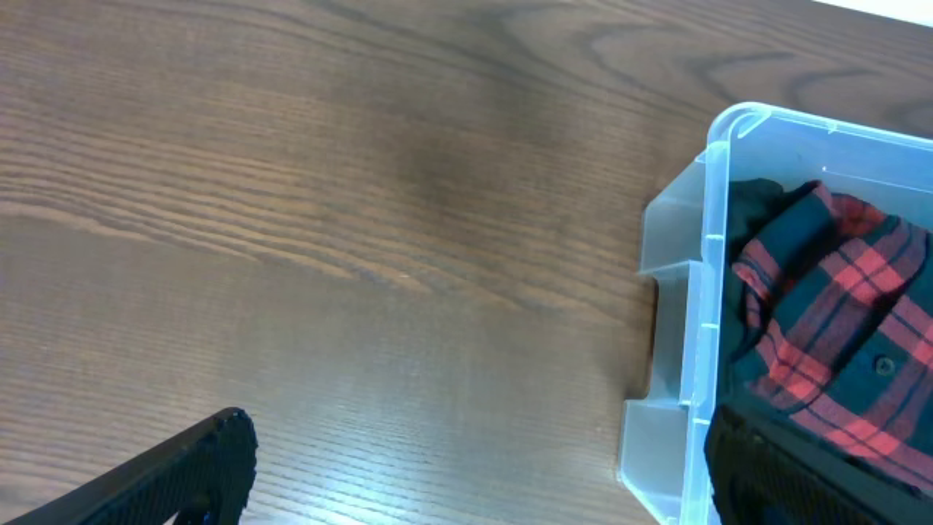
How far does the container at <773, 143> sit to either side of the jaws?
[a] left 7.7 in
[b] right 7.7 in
b
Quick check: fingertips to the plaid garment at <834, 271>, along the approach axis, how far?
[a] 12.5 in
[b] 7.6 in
b
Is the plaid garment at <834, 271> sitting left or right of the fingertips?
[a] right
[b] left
a
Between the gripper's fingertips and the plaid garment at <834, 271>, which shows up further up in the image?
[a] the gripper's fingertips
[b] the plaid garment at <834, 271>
b
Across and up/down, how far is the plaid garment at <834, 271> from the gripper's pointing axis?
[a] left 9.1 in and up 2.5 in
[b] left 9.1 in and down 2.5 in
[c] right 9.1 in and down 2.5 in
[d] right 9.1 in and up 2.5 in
c
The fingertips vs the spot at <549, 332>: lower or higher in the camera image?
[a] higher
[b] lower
b
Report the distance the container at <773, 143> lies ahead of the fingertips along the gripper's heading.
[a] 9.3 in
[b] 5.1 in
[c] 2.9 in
a
